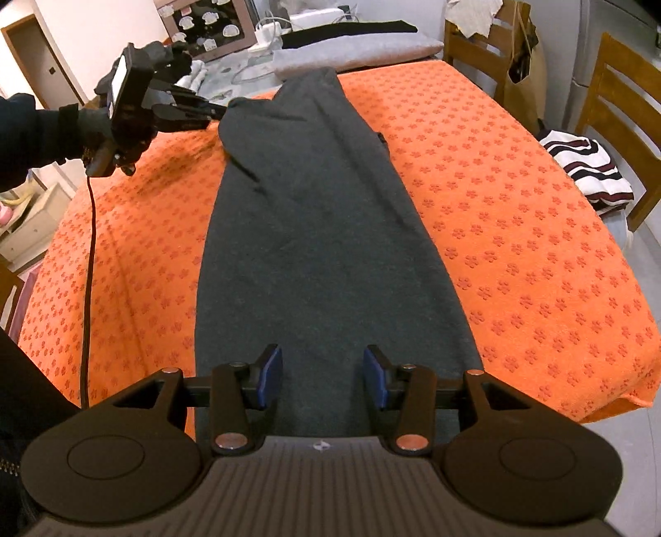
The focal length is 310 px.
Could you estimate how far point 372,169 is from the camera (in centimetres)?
26.2

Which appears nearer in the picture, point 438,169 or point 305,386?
point 305,386

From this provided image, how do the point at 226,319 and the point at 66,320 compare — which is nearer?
the point at 226,319

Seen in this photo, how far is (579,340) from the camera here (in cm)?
16.6

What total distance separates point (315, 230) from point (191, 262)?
132 mm

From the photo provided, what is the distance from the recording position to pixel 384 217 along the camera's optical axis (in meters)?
0.241

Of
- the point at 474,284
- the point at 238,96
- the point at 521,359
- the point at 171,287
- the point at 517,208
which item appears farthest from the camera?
the point at 238,96

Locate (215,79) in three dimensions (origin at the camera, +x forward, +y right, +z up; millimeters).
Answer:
(614, -271, 504)

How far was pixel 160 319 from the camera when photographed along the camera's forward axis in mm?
254

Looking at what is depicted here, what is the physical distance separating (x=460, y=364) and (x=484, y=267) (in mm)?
87

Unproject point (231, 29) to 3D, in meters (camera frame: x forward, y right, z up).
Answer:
(0.681, -0.284, 0.775)

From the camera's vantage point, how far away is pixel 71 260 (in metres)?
0.350

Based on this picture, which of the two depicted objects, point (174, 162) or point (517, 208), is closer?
point (517, 208)

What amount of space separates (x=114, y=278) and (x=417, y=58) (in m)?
0.616

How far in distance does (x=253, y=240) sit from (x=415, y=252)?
130 mm

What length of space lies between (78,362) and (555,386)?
44.0 centimetres

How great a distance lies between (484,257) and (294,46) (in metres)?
0.588

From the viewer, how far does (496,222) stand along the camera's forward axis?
23.6 cm

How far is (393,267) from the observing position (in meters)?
0.219

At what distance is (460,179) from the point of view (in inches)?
10.58

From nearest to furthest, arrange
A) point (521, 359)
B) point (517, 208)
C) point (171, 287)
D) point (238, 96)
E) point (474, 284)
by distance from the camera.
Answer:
point (521, 359) < point (474, 284) < point (517, 208) < point (171, 287) < point (238, 96)

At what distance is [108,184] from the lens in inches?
17.39

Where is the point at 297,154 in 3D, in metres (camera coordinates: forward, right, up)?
(0.296, -0.026, 0.129)
